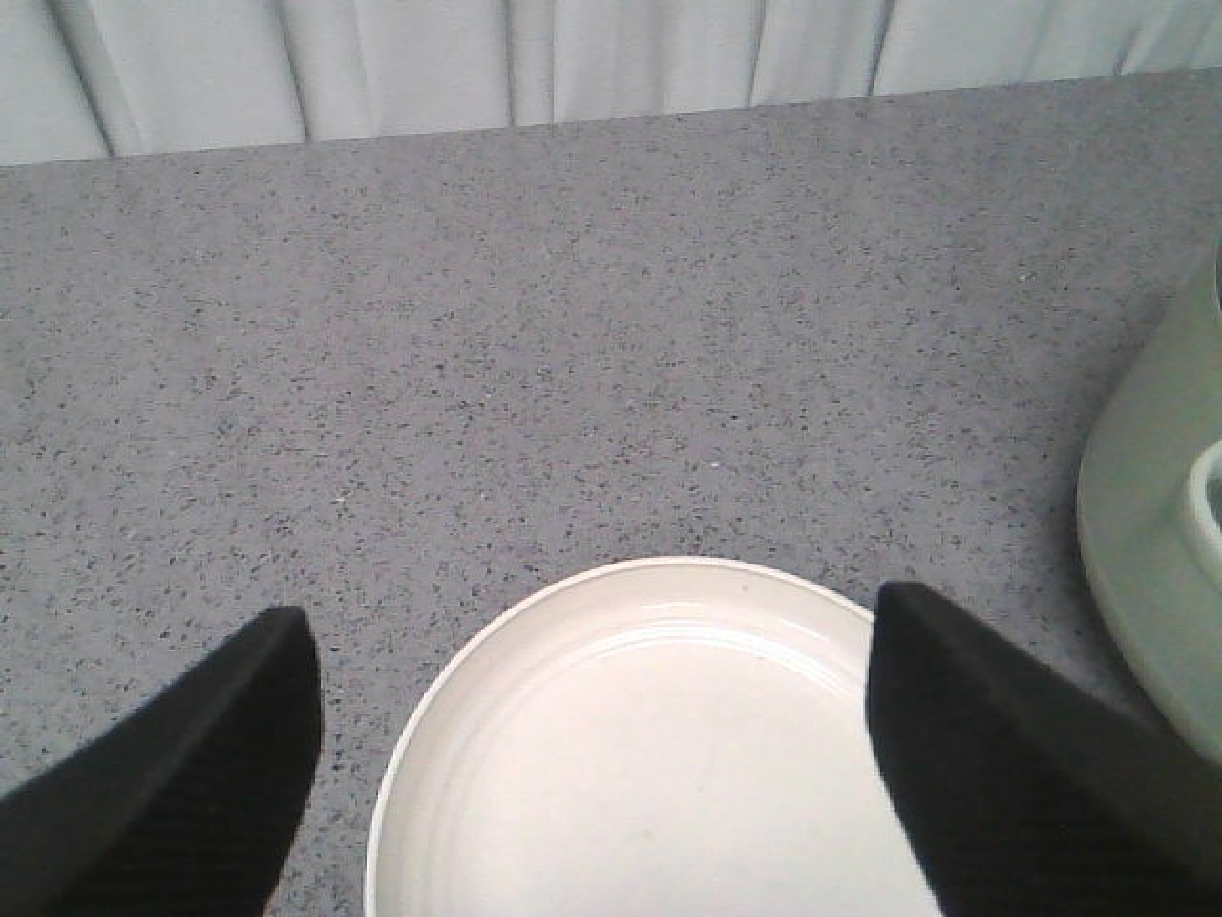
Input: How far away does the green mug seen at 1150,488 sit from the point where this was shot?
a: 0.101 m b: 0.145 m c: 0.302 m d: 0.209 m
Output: c
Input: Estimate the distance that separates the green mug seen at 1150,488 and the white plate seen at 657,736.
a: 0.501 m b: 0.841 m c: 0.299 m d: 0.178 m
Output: d
